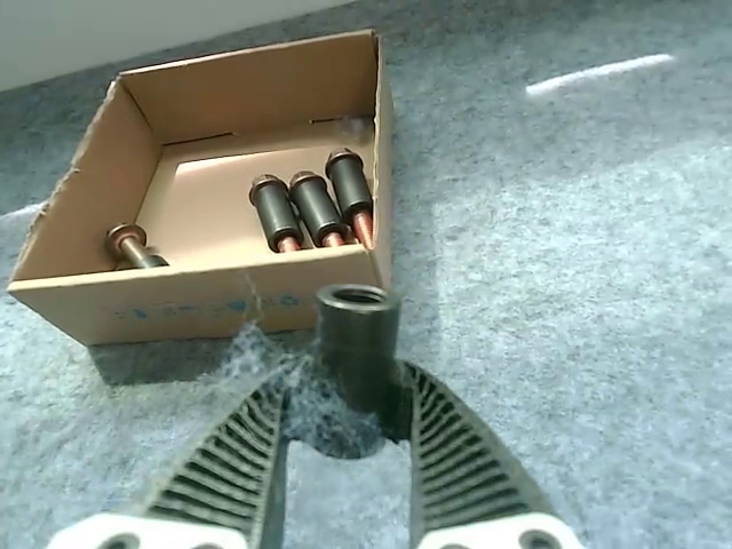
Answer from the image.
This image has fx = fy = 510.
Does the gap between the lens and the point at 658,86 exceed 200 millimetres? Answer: Yes.
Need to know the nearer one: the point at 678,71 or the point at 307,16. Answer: point at 678,71
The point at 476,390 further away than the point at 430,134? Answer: No.
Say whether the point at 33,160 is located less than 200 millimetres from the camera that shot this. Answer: No.
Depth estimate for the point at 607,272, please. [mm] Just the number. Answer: 223
